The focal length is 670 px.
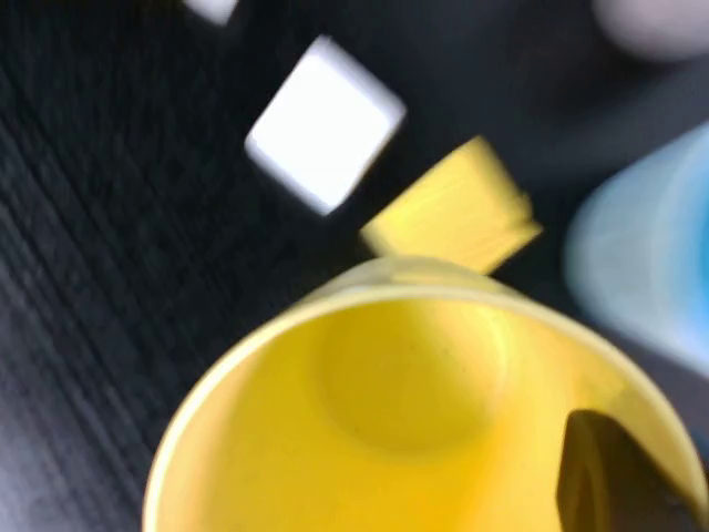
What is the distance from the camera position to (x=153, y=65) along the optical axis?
22.0cm

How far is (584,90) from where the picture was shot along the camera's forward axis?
23.1 cm

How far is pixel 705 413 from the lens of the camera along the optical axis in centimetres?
24.3

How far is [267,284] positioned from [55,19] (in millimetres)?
109

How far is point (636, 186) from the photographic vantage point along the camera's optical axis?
0.641ft

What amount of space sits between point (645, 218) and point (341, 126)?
3.87 inches

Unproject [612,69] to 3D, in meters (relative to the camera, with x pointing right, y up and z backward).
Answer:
(0.092, 0.070, -0.232)

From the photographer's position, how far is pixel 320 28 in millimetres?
223

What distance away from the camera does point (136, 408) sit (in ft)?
0.747

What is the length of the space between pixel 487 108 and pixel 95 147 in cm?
13.1

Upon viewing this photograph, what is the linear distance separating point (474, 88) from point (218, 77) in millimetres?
86

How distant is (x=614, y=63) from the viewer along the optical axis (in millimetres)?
232

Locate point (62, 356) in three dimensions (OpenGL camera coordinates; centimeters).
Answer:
(-9.4, -2.8, -22.5)

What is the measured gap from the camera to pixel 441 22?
0.741ft

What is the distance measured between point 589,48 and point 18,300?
0.210 meters

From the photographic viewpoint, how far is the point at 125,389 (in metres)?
0.227

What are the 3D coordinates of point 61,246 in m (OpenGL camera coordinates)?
(-0.094, 0.009, -0.222)

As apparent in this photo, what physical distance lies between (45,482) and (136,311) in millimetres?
65
